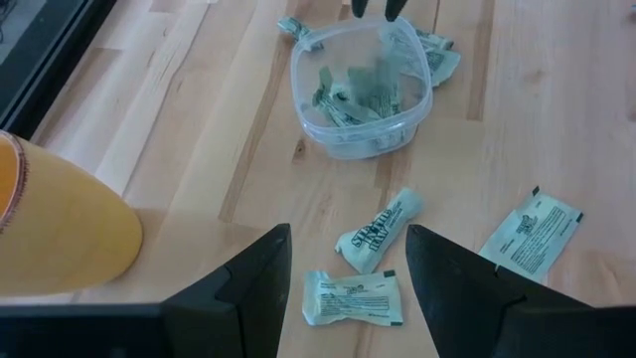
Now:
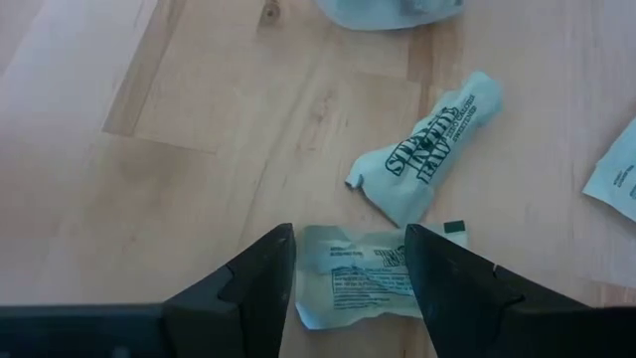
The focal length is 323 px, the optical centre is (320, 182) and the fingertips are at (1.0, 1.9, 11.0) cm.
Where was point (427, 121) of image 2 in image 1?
[377, 216]
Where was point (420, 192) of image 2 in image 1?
[371, 255]
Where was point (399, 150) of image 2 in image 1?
[359, 233]
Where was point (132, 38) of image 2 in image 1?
[231, 169]
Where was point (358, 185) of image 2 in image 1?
[339, 251]
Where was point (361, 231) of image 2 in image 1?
[338, 275]
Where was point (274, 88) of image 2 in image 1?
[300, 194]
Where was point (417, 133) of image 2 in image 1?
[369, 223]
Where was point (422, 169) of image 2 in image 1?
[372, 243]
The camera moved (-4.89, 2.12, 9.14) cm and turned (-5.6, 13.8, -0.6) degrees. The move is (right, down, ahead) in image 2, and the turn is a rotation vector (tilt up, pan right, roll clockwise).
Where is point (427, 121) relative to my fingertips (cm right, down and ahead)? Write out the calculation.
Match in image 1: (377, 216)
Lens distortion: small
With the camera's turn undone = (377, 216) rotated by (5.6, -13.8, 0.6) degrees = (298, 184)
Parallax in x = 298 - 427 = -129 px
Pixels from centre = 298 - 320 = -22 px
Depth = (focal length * move right - pixels from centre * move ahead) / parallax = (323 * (-4.89) - (-22) * 9.14) / (-129) = (-1579.47 - (-201.08)) / (-129) = -1378.39 / (-129) = 10.7 cm
Right of the camera = (x - centre x) * depth / focal length = (427 - 320) * 10.7 / 323 = 3.5 cm
Down from the camera = (y - centre y) * depth / focal length = (121 - 182) * 10.7 / 323 = -2.0 cm
Offset = (right, down, depth) - fingertips = (3.5, -2.0, 10.7) - (1.0, 1.9, 11.0) = (2.5, -3.9, -0.3) cm
Would closing now pinch that exact spot? no
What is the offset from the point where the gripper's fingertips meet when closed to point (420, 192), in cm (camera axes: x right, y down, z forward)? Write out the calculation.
Match in image 1: (371, 255)
Lens distortion: small
With the camera's turn undone = (371, 255) rotated by (5.6, -13.8, 0.6) degrees = (292, 222)
Parallax in x = 292 - 420 = -128 px
Pixels from centre = 292 - 320 = -28 px
Depth = (focal length * move right - pixels from centre * move ahead) / parallax = (323 * (-4.89) - (-28) * 9.14) / (-128) = (-1579.47 - (-255.92)) / (-128) = -1323.55 / (-128) = 10.3 cm
Right of the camera = (x - centre x) * depth / focal length = (420 - 320) * 10.3 / 323 = 3.2 cm
Down from the camera = (y - centre y) * depth / focal length = (192 - 182) * 10.3 / 323 = 0.3 cm
Offset = (right, down, depth) - fingertips = (3.2, 0.3, 10.3) - (1.0, 1.9, 11.0) = (2.2, -1.6, -0.7) cm
Would closing now pinch that exact spot? maybe
